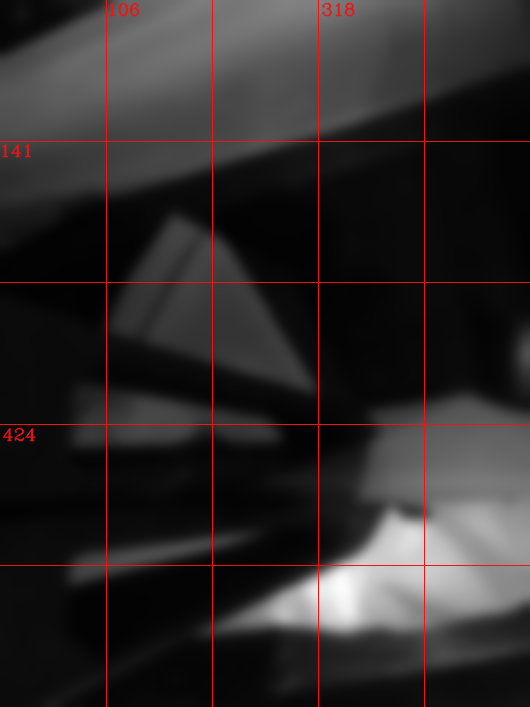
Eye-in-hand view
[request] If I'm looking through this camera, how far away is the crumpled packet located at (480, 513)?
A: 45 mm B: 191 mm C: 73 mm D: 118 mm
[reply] D
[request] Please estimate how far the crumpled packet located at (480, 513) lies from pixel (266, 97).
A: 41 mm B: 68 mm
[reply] B
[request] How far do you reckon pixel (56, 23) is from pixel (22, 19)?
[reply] 6 mm
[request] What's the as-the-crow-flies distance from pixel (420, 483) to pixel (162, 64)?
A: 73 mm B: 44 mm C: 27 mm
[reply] A
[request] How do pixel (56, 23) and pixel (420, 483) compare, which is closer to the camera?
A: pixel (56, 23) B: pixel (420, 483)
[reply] B
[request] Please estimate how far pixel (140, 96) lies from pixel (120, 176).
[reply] 12 mm
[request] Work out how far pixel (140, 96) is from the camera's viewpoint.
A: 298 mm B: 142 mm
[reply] B
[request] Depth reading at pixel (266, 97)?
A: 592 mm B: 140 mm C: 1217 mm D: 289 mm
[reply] B
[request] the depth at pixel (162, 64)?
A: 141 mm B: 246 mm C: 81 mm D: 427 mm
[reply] A
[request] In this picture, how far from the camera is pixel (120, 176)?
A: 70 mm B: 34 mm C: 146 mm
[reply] C
